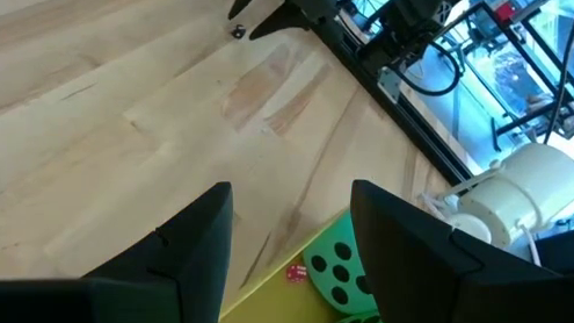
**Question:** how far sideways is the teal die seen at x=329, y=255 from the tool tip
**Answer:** right by 4.8cm

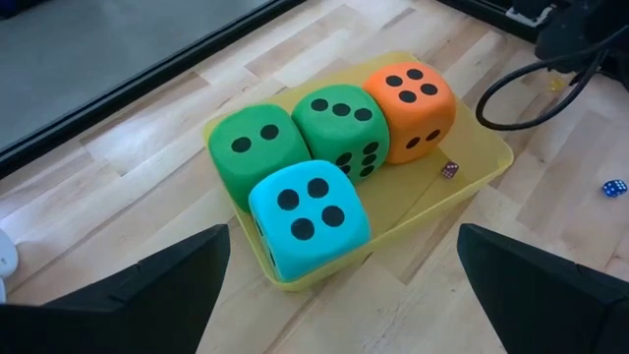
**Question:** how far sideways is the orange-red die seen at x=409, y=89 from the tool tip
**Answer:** right by 8.0cm

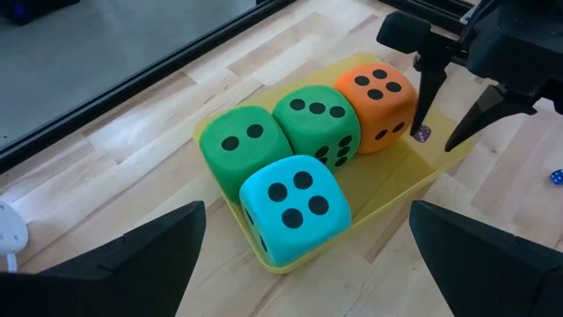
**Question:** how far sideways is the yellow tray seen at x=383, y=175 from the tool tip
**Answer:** right by 11.2cm

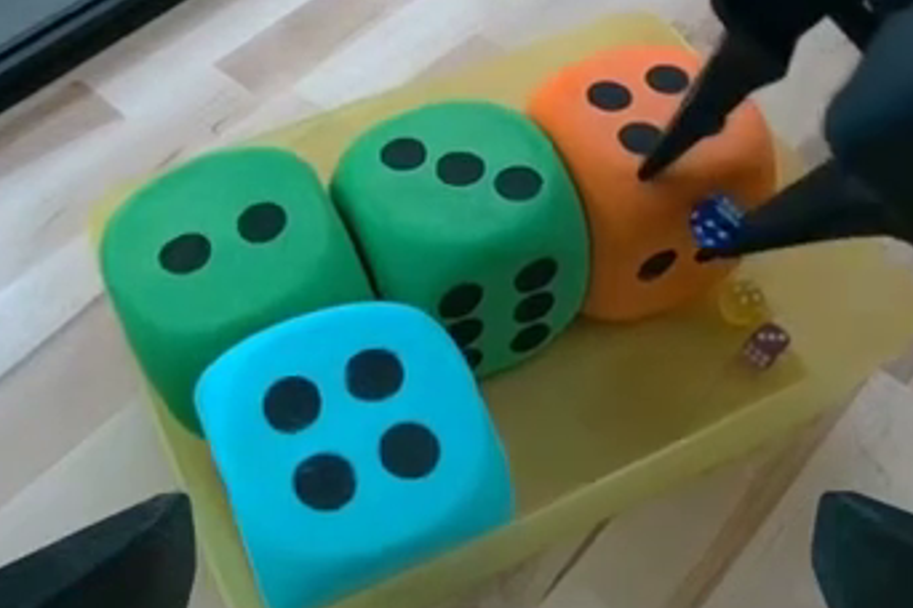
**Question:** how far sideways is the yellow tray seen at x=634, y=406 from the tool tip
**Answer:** right by 7.0cm

